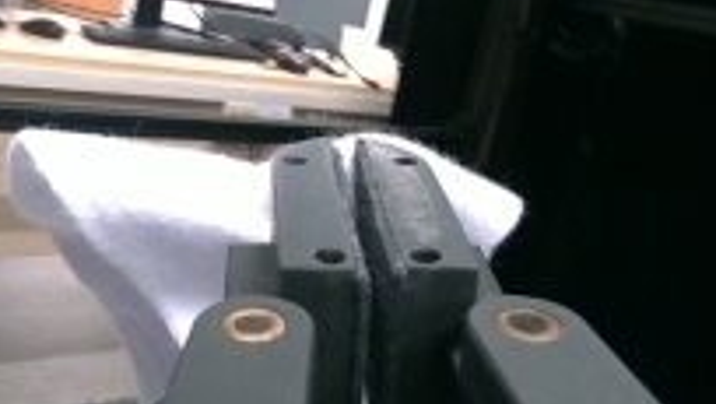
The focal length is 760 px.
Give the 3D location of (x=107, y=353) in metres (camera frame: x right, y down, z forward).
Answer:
(-0.607, 0.364, 1.797)

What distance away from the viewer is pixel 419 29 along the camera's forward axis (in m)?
1.588

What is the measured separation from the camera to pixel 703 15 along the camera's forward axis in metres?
1.404

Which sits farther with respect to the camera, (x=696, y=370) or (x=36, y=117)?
(x=696, y=370)

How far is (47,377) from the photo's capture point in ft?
5.405

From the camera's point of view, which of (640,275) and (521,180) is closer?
(640,275)

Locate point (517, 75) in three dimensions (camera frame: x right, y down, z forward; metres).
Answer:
(0.320, -0.260, 1.600)

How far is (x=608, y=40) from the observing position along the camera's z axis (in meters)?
1.597

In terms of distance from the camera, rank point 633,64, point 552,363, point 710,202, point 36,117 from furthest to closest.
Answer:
point 633,64
point 710,202
point 36,117
point 552,363

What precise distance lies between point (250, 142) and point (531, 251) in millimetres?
736

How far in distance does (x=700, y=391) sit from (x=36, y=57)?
134.9 cm

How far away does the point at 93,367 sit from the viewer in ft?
5.680

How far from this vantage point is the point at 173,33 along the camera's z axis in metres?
1.893

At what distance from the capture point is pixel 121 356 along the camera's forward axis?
1803 mm

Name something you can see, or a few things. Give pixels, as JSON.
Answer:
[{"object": "white sock", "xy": [117, 223]}]

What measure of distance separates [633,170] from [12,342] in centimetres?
142.2

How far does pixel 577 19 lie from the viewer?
1.607m

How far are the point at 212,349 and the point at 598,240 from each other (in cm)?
164.2
